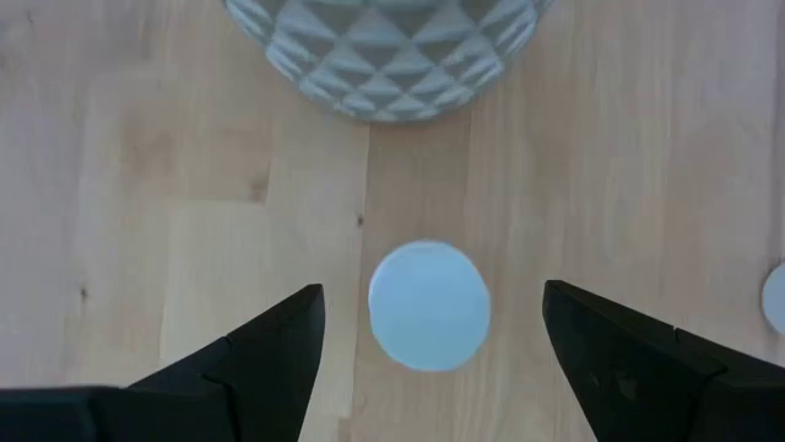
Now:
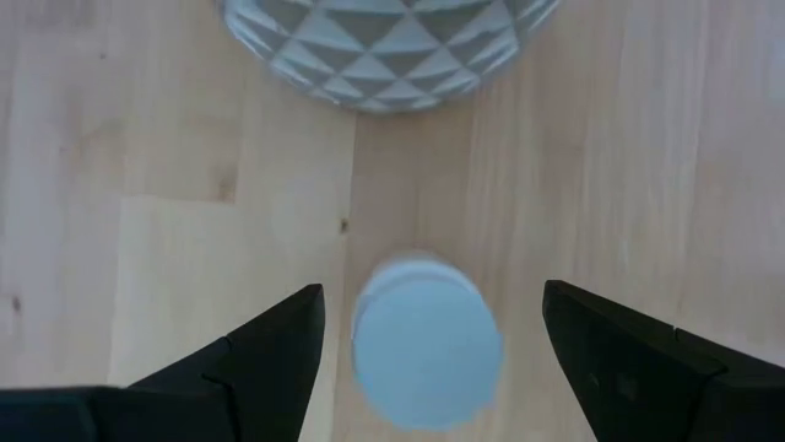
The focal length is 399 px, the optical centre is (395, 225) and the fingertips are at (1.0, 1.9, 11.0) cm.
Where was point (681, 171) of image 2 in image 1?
[656, 169]
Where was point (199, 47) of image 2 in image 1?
[237, 72]
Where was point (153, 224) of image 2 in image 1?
[198, 223]
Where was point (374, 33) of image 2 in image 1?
[383, 58]
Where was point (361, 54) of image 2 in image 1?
[373, 75]
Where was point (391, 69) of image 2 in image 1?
[398, 86]
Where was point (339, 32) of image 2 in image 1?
[356, 58]
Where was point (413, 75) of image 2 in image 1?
[416, 90]
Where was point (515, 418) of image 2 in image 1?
[515, 395]
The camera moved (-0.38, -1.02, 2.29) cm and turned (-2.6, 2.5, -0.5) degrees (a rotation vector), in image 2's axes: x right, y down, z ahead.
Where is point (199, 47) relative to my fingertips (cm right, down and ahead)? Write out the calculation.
Same point in image 1: (237, 72)
Lens distortion: small
Without the rotation = (237, 72) rotated by (2.6, -2.5, 0.5) degrees = (215, 46)
Disparity in x = 215 - 199 = 16 px
Pixels from centre = 215 - 395 = -180 px
Depth = (focal length · move right - pixels from centre · move ahead) / disparity = (399 · (-0.38) - (-180) · 2.29) / 16 = (-151.62 - (-412.2)) / 16 = 260.58 / 16 = 16.3 cm
Right of the camera ≈ -8.2 cm
Down from the camera ≈ -7.3 cm
Offset = (right, down, depth) - fingertips = (-8.2, -7.3, 16.3) - (1.0, 1.9, 11.0) = (-9.2, -9.2, 5.3) cm
Between the fingers? no
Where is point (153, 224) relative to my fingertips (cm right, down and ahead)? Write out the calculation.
Same point in image 1: (198, 223)
Lens distortion: small
Without the rotation = (198, 223) rotated by (2.6, -2.5, 0.5) degrees = (176, 203)
Disparity in x = 176 - 153 = 23 px
Pixels from centre = 176 - 395 = -219 px
Depth = (focal length · move right - pixels from centre · move ahead) / disparity = (399 · (-0.38) - (-219) · 2.29) / 23 = (-151.62 - (-501.51)) / 23 = 349.89 / 23 = 15.2 cm
Right of the camera = (x - centre x) · depth / focal length = (153 - 395) · 15.2 / 399 = -9.2 cm
Down from the camera = (y - centre y) · depth / focal length = (224 - 225) · 15.2 / 399 = 0.0 cm
Offset = (right, down, depth) - fingertips = (-9.2, 0.0, 15.2) - (1.0, 1.9, 11.0) = (-10.2, -1.9, 4.2) cm
Between the fingers? no
